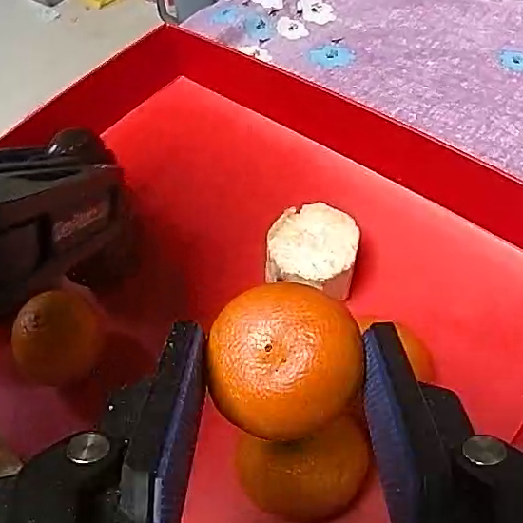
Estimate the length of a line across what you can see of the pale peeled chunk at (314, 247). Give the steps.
Actual size ≈ 3.1 cm
Edge pixels: (266, 235), (357, 258)
Size in pixels = √((357 - 266)² + (258 - 235)²) = 94 px
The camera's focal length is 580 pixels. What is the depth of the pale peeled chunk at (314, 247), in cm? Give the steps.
Distance = focal length × actual size / size in pixels = 580 × 3.1 / 94 = 19.1 cm
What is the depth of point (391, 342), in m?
0.108
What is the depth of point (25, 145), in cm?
24.7
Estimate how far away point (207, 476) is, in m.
0.165
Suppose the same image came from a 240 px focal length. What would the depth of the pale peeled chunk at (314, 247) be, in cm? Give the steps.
Distance = focal length × actual size / size in pixels = 240 × 3.1 / 94 = 7.9 cm
